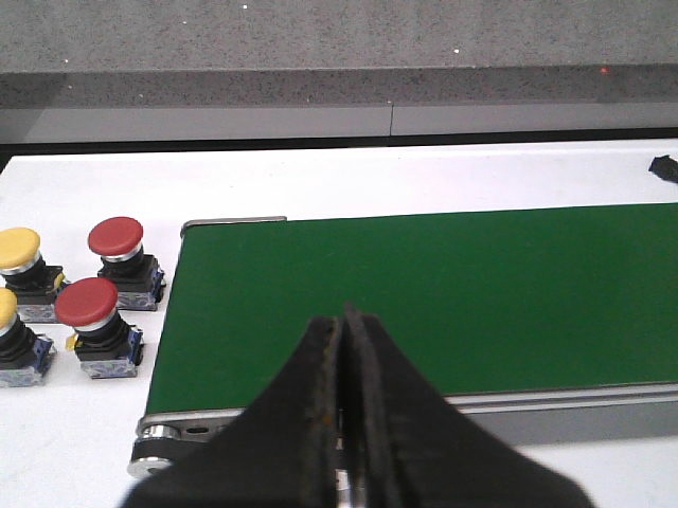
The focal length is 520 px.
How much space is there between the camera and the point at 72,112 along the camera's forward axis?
543 mm

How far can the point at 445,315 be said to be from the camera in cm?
33.1

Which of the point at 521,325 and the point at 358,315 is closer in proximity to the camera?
the point at 358,315

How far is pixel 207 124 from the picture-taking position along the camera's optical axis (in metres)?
0.559

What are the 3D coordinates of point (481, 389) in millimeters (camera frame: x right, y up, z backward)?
(80, -90, -294)

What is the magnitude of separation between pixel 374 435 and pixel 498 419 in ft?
0.877

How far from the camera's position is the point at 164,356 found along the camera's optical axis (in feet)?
1.025

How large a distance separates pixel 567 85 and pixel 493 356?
341mm

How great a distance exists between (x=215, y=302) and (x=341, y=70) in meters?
0.277

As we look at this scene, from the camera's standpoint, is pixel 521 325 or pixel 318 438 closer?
pixel 318 438

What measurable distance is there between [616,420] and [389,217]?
7.80 inches

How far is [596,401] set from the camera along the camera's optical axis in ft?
1.001

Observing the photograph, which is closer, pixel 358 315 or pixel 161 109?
pixel 358 315

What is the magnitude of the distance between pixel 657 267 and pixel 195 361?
311mm

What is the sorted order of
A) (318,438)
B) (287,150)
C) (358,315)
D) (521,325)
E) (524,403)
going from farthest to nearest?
(287,150) → (521,325) → (524,403) → (358,315) → (318,438)

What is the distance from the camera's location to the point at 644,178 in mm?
536

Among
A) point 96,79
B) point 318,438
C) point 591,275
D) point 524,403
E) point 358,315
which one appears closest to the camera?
point 318,438

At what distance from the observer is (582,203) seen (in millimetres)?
510

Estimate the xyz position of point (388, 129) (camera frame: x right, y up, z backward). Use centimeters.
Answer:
(5.3, 11.1, -57.2)

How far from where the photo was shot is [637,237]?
14.96 inches

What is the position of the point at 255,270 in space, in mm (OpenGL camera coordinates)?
(-59, -28, -361)

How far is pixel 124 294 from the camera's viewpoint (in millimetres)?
408

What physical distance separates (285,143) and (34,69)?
0.831 feet
